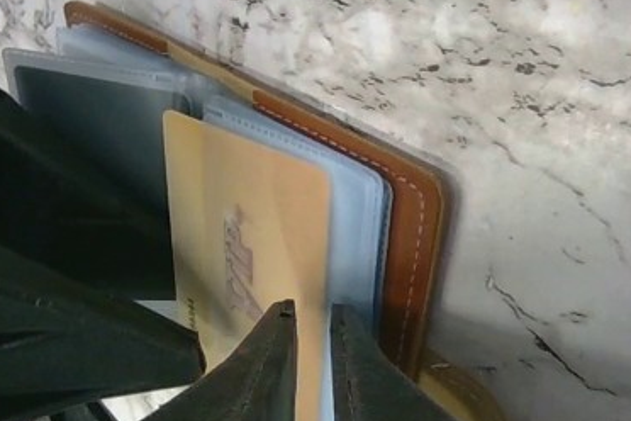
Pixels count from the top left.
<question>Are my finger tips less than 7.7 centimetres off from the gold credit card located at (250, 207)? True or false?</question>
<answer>true</answer>
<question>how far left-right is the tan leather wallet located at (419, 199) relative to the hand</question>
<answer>It comes to 2.1 centimetres to the right.</answer>
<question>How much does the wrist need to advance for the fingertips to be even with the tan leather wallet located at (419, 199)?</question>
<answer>0.6 centimetres along the approach axis.</answer>
